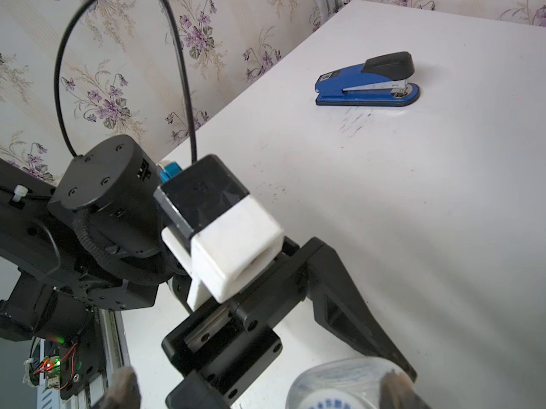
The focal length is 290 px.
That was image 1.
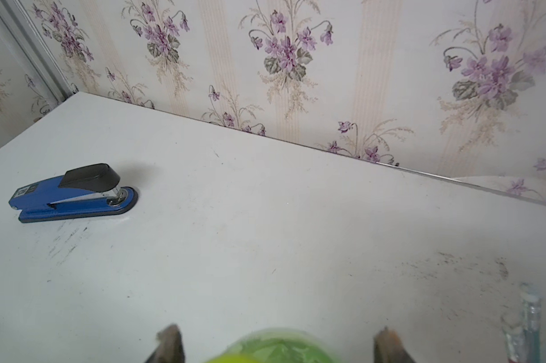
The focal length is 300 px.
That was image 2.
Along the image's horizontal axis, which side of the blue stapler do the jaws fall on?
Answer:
right
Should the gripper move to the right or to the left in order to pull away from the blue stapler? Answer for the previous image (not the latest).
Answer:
left
